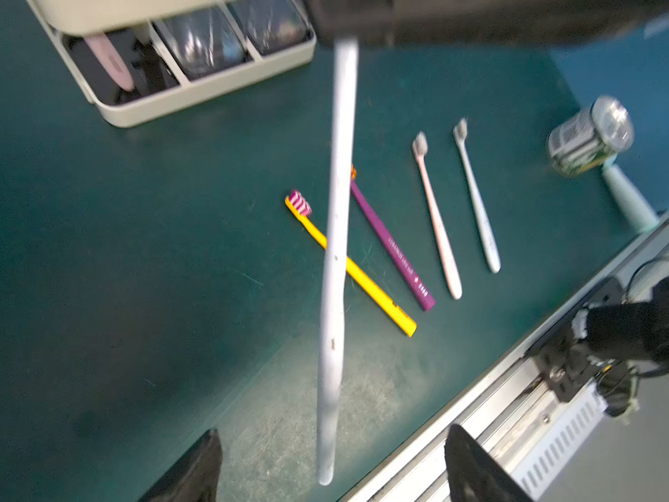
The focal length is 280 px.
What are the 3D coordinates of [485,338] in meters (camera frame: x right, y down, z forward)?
(0.169, 0.093, 0.309)

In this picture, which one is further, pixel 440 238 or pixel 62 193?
pixel 440 238

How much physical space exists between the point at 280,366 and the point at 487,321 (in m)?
0.235

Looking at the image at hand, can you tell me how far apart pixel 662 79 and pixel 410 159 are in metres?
0.421

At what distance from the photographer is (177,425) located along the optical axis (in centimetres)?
20.4

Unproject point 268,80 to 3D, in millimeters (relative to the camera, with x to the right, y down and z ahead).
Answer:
(-69, -164, 305)

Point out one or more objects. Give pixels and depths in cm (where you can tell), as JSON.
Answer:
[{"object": "toothbrush holder", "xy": [206, 88], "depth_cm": 26.7}, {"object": "clear cups", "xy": [199, 42]}, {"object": "white toothbrush", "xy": [336, 243]}]

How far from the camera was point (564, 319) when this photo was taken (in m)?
0.347

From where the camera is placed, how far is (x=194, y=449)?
79 mm

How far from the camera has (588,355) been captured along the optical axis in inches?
12.97

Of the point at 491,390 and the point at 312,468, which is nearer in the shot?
the point at 312,468

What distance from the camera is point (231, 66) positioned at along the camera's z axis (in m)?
0.278

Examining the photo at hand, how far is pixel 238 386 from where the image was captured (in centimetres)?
22.3

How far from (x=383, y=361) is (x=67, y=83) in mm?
356

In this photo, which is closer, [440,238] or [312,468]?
[312,468]

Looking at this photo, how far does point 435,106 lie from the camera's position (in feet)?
1.226

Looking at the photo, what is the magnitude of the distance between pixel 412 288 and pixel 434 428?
0.129 meters

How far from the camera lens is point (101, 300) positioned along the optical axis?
210mm
